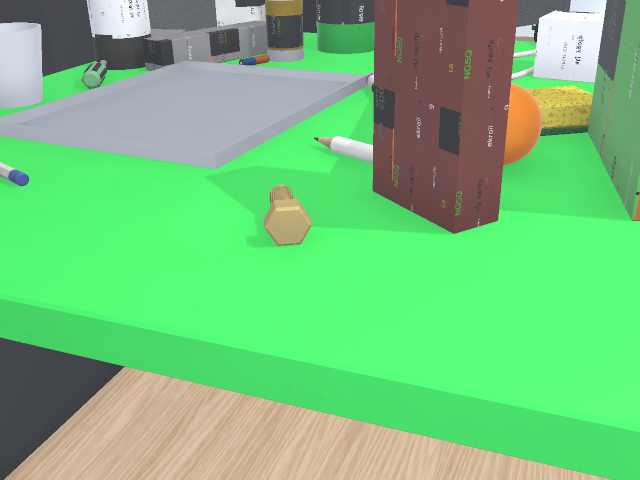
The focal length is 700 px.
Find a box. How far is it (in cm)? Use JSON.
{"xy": [206, 45], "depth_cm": 92.4}
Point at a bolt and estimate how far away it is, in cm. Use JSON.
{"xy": [286, 217], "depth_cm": 41.6}
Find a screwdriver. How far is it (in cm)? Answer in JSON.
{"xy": [94, 74], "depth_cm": 81.2}
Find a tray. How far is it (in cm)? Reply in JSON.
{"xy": [185, 111], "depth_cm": 70.7}
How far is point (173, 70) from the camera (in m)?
0.878
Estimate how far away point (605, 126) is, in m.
0.545
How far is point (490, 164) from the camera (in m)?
0.429
